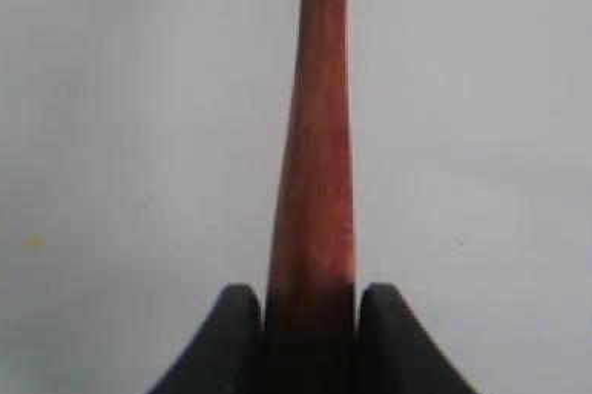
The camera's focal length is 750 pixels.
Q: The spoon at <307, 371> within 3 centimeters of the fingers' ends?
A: yes
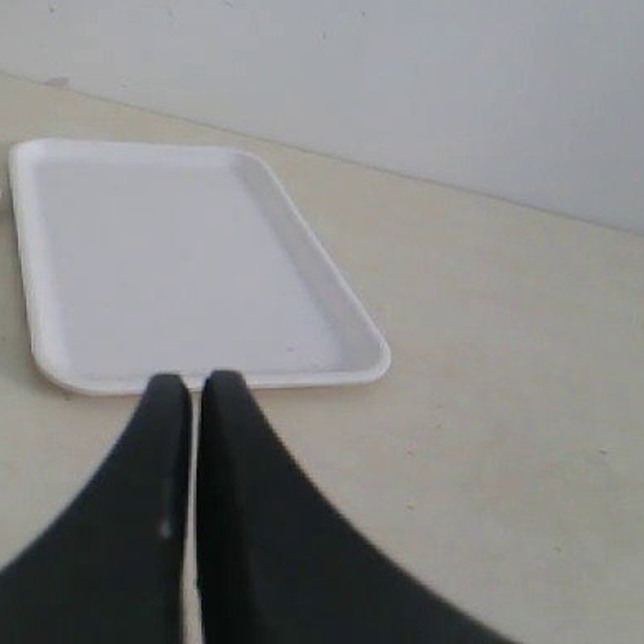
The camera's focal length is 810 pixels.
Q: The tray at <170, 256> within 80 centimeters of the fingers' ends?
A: yes
